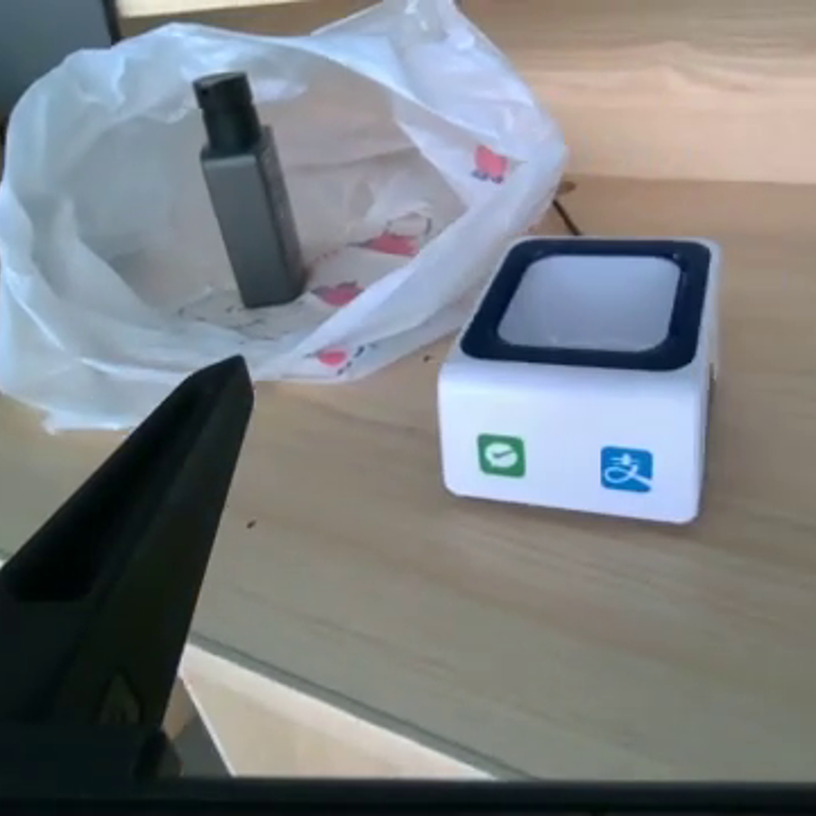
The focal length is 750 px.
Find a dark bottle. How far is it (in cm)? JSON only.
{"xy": [236, 157], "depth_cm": 44.4}
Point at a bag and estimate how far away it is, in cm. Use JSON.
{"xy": [418, 139], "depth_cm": 49.6}
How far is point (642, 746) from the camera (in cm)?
21.3
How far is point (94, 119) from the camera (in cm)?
47.9
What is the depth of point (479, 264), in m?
0.401
